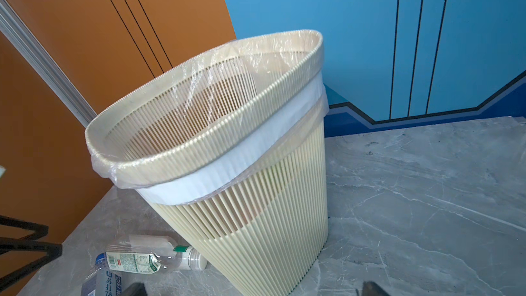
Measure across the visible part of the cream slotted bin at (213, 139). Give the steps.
Physical size: about 20.6 cm
Edge pixels: (173, 228), (322, 50)
Size in the image = sqrt((322 - 173)^2 + (228 - 50)^2) = 232 px
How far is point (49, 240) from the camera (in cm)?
66.8
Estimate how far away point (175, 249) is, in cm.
42.3
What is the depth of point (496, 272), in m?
0.280
